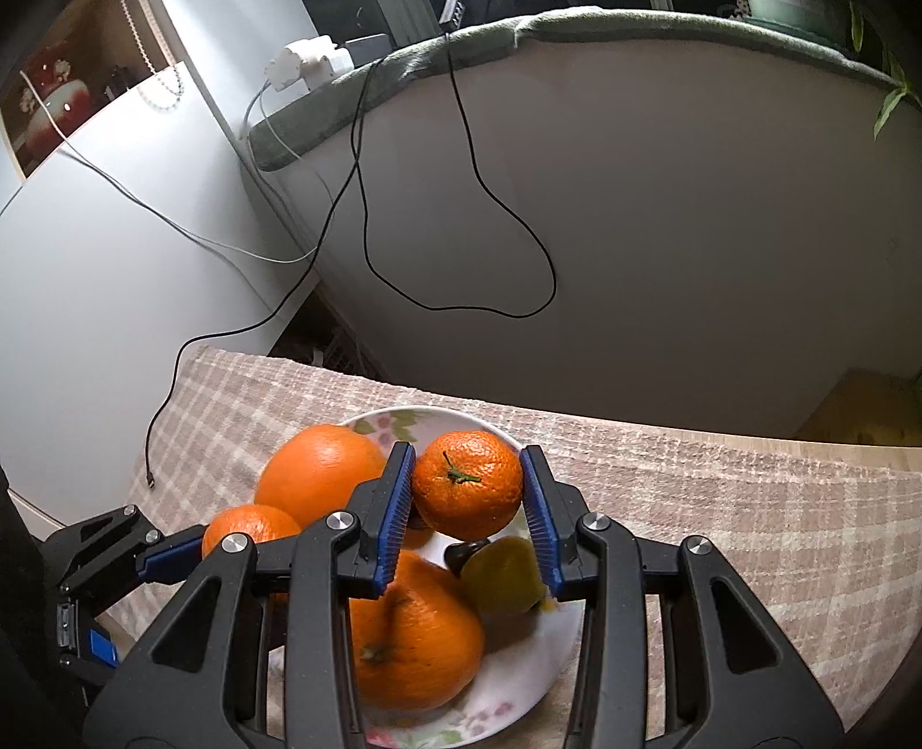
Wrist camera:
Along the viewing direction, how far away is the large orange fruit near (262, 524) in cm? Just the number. 8.9
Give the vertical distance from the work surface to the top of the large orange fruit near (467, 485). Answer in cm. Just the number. 8.4
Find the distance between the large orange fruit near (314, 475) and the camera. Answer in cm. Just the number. 13.1
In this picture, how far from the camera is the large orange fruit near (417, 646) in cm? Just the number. 9.2
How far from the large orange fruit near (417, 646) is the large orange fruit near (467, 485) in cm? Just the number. 6.2
